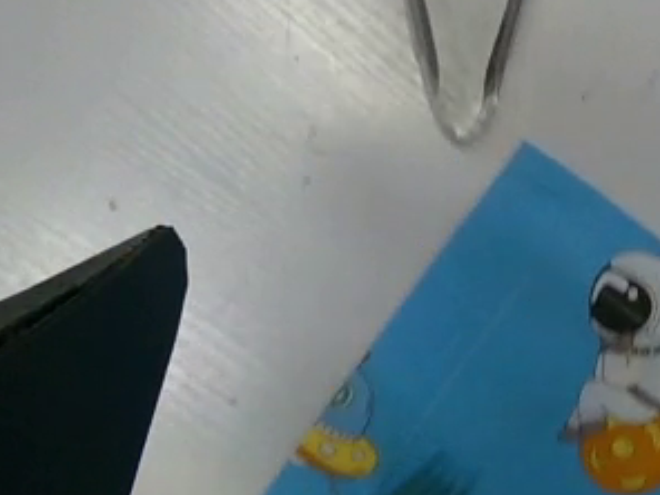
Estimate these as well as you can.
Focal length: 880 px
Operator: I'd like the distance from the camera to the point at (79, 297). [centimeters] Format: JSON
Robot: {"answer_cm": 12}
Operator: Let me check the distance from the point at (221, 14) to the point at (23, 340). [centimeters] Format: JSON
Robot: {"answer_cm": 21}
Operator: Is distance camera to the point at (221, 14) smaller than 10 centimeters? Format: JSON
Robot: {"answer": false}
